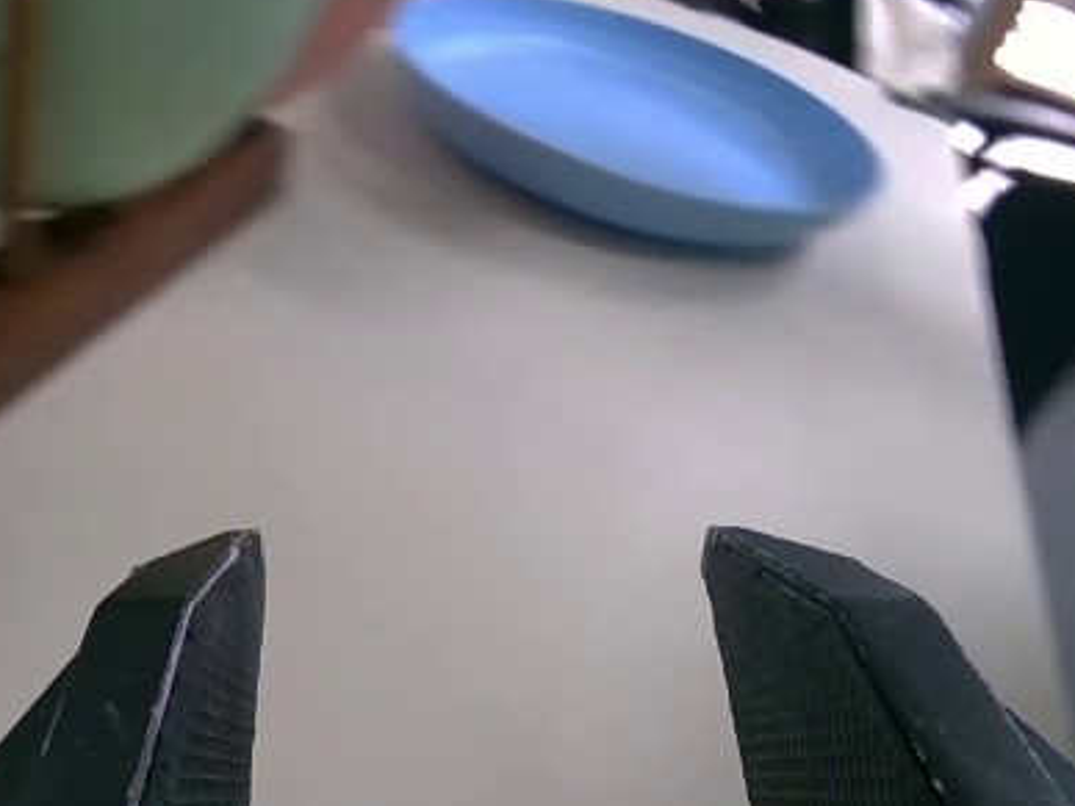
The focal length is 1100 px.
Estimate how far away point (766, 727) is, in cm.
9.1
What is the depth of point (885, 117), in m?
0.578
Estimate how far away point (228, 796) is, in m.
0.085
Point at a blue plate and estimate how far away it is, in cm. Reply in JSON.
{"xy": [610, 114], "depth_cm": 46.9}
